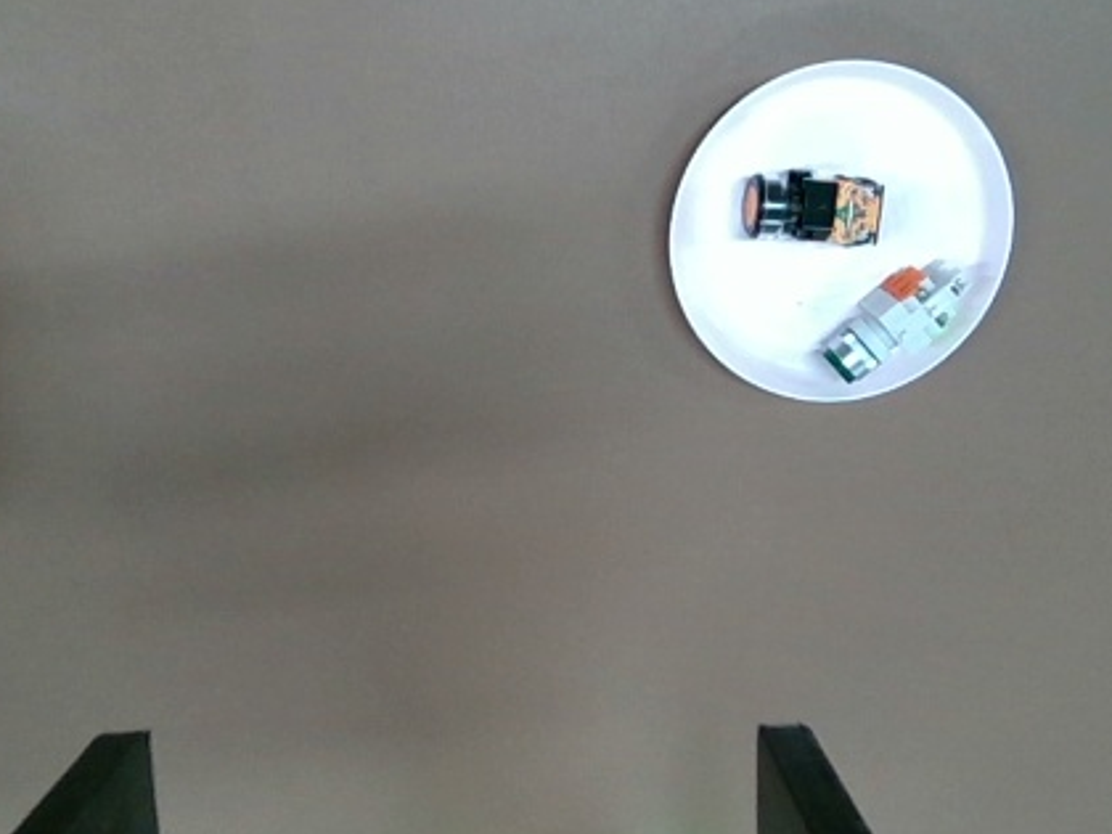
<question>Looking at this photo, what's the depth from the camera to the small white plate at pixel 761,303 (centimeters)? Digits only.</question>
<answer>57.5</answer>
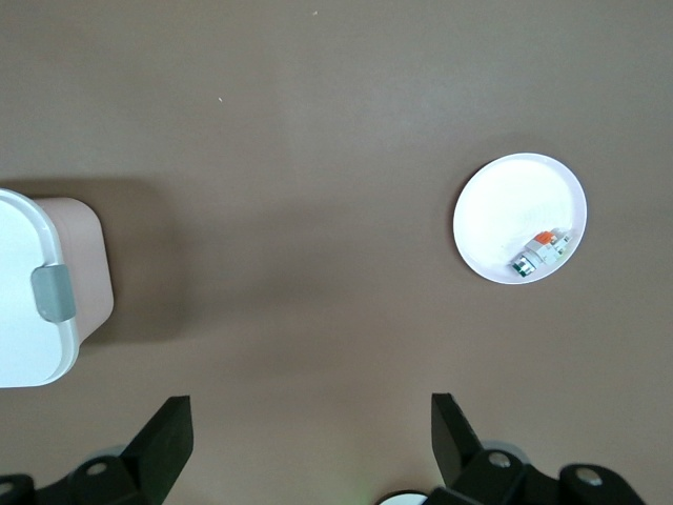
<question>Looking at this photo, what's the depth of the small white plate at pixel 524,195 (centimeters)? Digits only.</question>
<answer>56.8</answer>
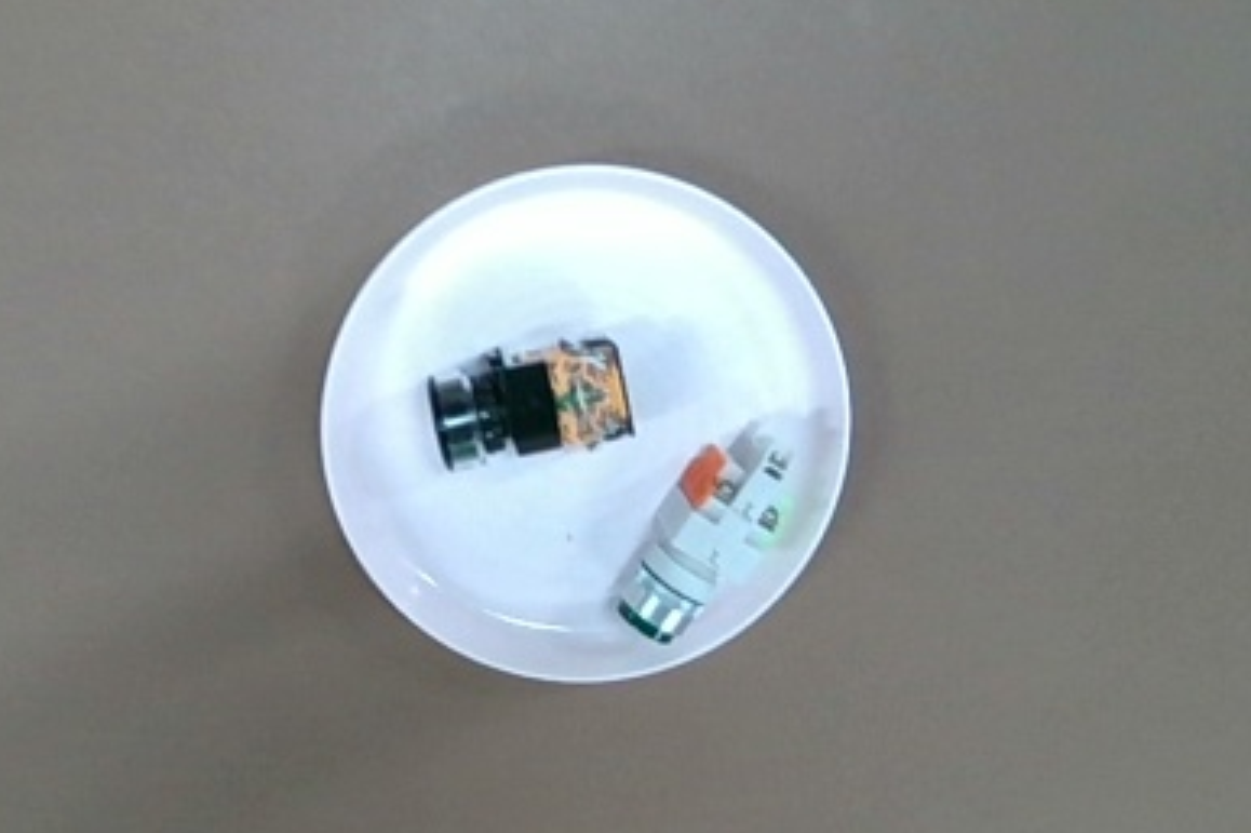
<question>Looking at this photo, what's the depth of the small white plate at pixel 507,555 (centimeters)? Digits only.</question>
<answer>46.4</answer>
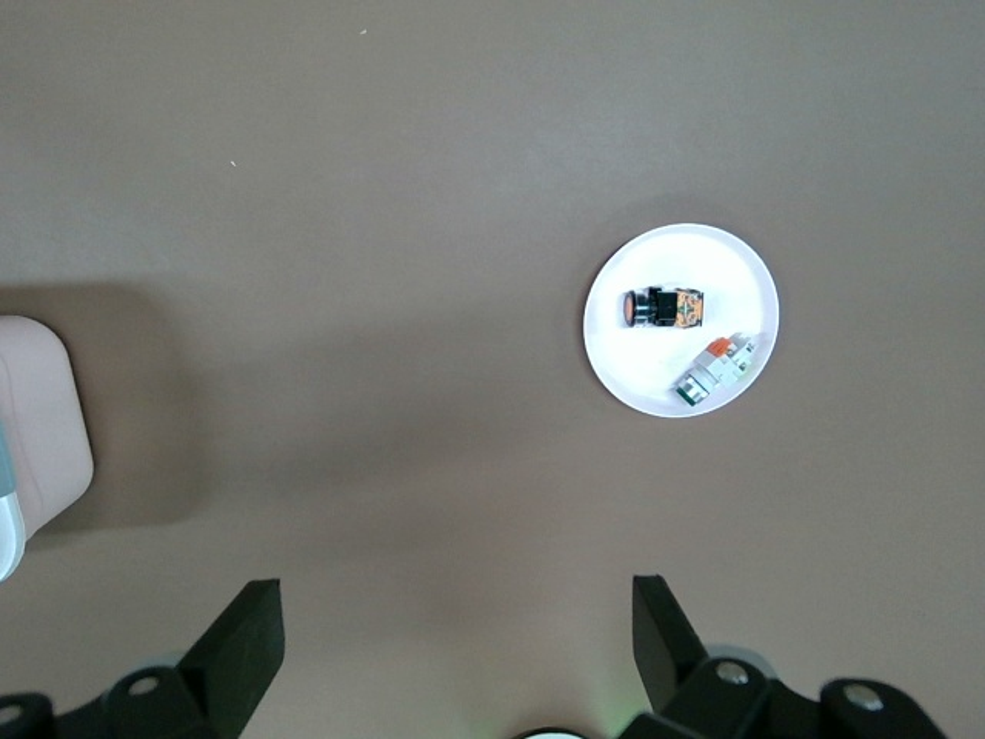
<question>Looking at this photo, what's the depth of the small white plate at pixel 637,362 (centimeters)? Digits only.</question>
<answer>58.4</answer>
